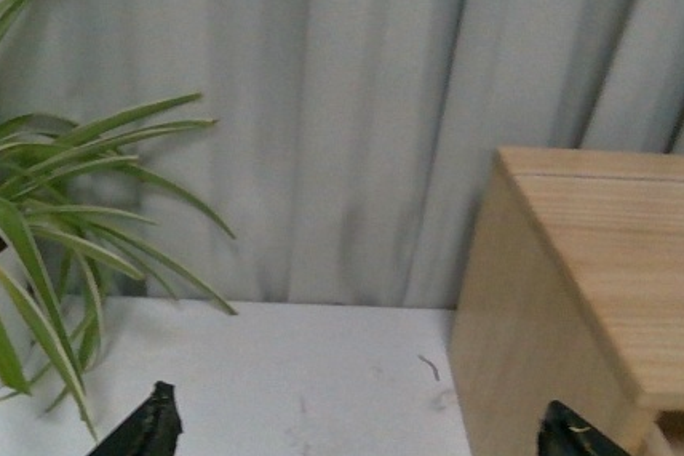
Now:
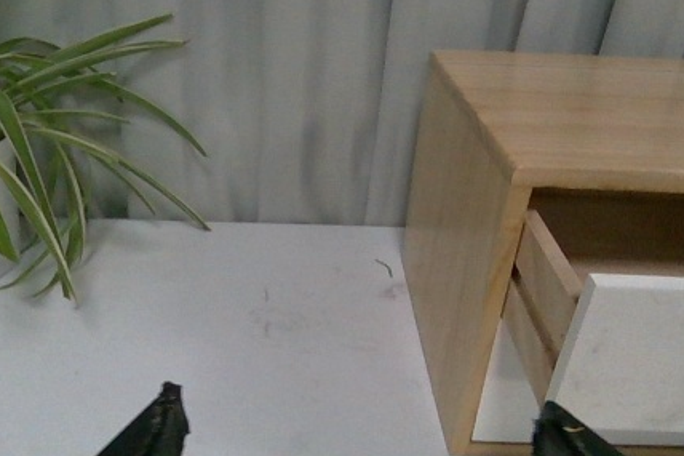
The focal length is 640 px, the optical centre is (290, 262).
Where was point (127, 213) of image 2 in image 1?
[146, 292]
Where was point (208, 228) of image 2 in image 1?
[235, 311]
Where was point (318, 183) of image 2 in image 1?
[356, 266]
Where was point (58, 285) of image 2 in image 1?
[71, 398]
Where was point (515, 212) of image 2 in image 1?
[635, 432]
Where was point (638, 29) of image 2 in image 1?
out of view
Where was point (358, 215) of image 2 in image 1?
[398, 296]
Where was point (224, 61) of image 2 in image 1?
[258, 141]
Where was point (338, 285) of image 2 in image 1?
[379, 391]
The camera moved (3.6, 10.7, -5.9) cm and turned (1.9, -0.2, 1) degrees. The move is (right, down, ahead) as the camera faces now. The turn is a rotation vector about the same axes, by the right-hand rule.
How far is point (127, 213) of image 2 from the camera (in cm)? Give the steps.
Same point in image 1: (146, 292)
Lens distortion: small
With the camera's turn undone = (146, 292) rotated by (-1.9, 0.2, -1) degrees = (149, 316)
Parallax in y = 316 - 213 = 103 px
Pixels from centre = 316 - 262 = 54 px
Depth = (focal length × move down - pixels from centre × move ahead) / parallax = (640 × 10.7 - 54 × (-5.9)) / 103 = (6848 - (-318.6)) / 103 = 7166.6 / 103 = 69.6 cm
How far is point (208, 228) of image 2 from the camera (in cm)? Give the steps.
Same point in image 1: (235, 311)
Lens distortion: small
With the camera's turn undone = (235, 311) rotated by (-1.9, 0.2, -1) degrees = (238, 333)
Parallax in y = 333 - 228 = 105 px
Pixels from centre = 333 - 262 = 71 px
Depth = (focal length × move down - pixels from centre × move ahead) / parallax = (640 × 10.7 - 71 × (-5.9)) / 105 = (6848 - (-418.9)) / 105 = 7266.9 / 105 = 69.2 cm
